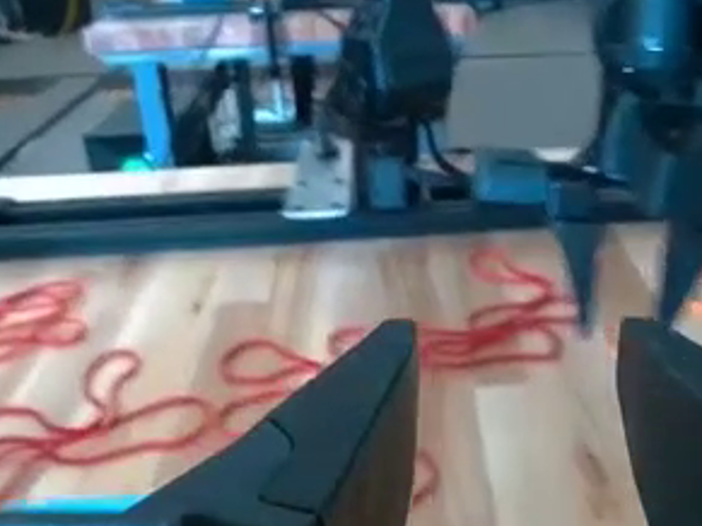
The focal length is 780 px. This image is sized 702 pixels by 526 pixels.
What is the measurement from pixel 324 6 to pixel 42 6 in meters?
4.380

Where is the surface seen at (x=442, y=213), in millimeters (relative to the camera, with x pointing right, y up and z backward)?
(74, 40, -617)

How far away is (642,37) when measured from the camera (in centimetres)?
35.1

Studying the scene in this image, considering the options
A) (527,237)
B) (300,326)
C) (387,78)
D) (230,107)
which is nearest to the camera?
(300,326)

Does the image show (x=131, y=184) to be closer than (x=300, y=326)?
No

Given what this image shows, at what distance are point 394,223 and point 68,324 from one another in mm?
242

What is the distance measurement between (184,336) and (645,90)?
0.322m

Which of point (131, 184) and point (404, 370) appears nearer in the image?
point (404, 370)

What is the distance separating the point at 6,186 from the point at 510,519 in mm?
594

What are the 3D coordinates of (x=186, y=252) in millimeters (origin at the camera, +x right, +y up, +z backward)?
(-124, 9, -630)

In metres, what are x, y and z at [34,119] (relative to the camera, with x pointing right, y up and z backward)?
(-1.525, 0.709, -4.017)

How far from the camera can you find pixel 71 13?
17.469 ft

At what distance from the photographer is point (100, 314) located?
55.7cm

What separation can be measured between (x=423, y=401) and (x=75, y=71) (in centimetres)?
483.5

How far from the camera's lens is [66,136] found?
12.264 feet

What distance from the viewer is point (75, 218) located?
677 mm

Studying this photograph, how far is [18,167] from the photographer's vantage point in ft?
11.270

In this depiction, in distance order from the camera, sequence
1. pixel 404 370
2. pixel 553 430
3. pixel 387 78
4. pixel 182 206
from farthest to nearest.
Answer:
pixel 182 206 → pixel 387 78 → pixel 553 430 → pixel 404 370

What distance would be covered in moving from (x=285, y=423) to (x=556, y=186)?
0.325 m

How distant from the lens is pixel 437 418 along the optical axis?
1.386 feet

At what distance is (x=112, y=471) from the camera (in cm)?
41.5

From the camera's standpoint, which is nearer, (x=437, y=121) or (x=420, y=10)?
(x=420, y=10)

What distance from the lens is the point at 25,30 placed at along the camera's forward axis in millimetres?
5470
